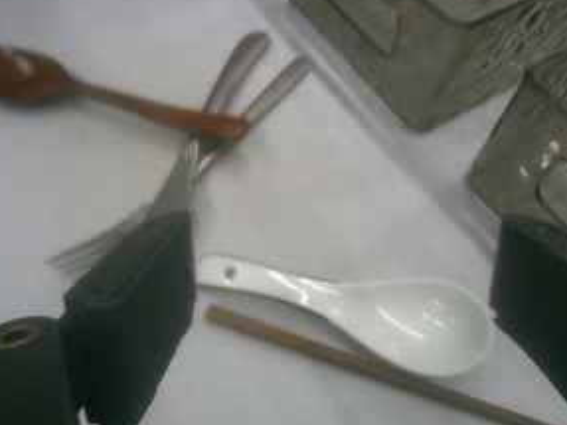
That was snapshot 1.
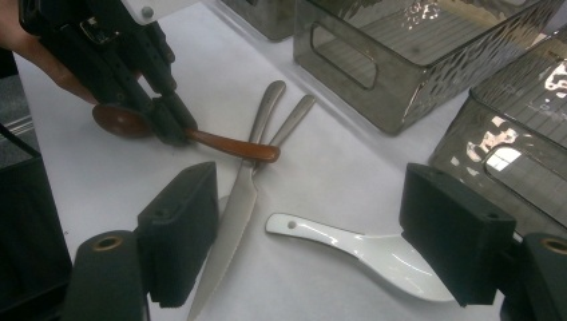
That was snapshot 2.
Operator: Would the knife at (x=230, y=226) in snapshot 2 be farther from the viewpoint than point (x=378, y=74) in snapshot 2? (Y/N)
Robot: N
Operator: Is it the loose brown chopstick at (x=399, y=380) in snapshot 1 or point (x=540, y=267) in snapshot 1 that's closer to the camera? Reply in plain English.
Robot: That's point (x=540, y=267) in snapshot 1.
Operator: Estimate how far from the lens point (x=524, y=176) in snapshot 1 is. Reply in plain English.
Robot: 19.5 cm, roughly.
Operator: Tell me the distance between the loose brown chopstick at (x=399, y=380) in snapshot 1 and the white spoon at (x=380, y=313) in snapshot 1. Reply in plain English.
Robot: It comes to 2.9 cm.
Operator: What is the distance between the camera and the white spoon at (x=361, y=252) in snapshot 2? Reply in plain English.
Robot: The camera is 19.2 cm from the white spoon at (x=361, y=252) in snapshot 2.
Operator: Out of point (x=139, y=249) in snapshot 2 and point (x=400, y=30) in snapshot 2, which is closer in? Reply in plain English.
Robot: point (x=139, y=249) in snapshot 2
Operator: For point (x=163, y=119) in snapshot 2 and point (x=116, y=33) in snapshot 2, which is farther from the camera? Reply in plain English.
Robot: Point (x=163, y=119) in snapshot 2 sits farther back.
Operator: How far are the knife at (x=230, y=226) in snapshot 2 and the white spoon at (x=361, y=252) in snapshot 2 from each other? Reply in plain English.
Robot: The distance is about 9.0 cm.
